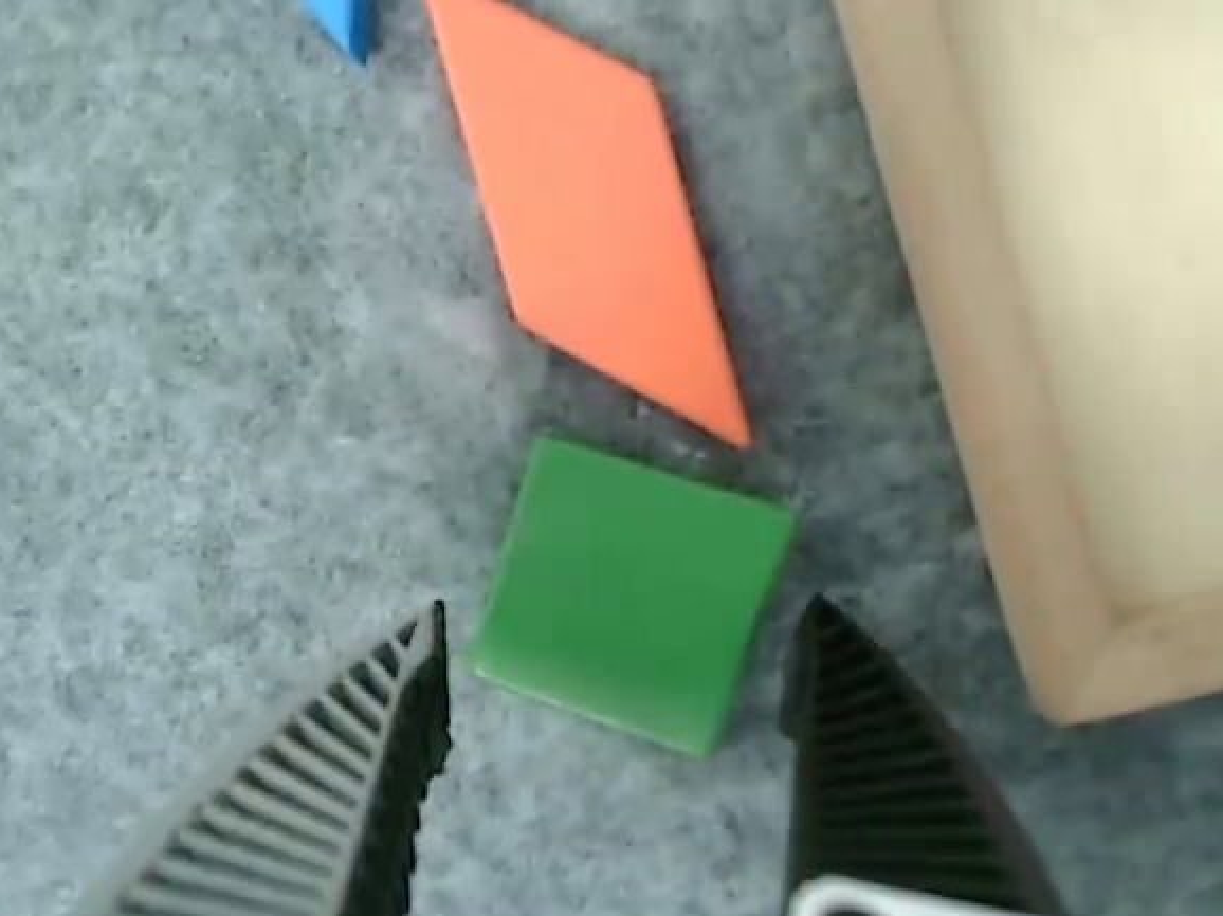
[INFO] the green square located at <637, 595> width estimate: 4cm.
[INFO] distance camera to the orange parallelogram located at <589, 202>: 12cm.
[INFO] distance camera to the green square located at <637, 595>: 13cm.
